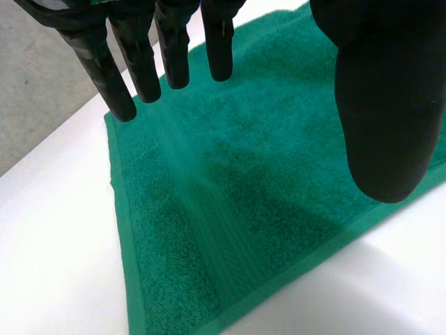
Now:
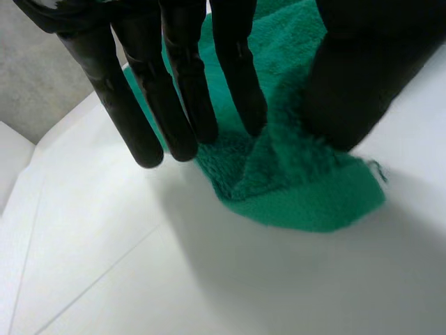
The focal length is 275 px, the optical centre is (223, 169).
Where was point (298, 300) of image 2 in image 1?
out of view
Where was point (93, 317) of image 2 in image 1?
out of view
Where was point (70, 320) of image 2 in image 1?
out of view
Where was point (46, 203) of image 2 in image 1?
out of view
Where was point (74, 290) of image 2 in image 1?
out of view
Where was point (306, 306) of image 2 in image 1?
out of view
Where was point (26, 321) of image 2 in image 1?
out of view
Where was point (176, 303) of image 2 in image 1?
out of view
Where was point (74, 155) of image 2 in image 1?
out of view
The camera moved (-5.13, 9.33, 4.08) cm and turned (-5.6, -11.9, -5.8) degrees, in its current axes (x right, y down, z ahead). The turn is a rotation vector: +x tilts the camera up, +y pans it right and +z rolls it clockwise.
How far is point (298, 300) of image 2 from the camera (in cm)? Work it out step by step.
Same point in image 1: out of view, so can't triangulate
Estimated depth ≈ 9.2 cm
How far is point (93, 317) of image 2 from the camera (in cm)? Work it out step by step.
Same point in image 1: out of view, so can't triangulate
Estimated depth ≈ 13.6 cm
